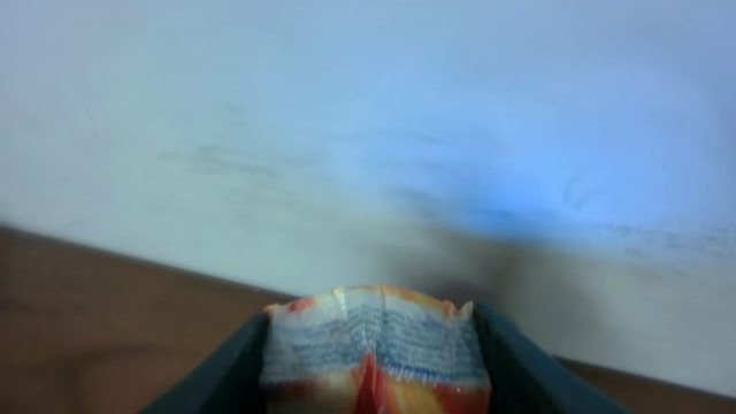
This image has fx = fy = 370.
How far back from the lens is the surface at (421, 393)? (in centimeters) About 7.4 cm.
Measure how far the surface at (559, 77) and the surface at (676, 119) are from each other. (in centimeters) About 4.3 cm.
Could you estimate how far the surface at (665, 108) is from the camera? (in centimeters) About 12.9 cm.
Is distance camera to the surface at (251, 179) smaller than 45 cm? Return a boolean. True
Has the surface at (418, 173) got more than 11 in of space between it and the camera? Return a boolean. False
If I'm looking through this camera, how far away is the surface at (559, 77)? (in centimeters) About 13.2 cm.
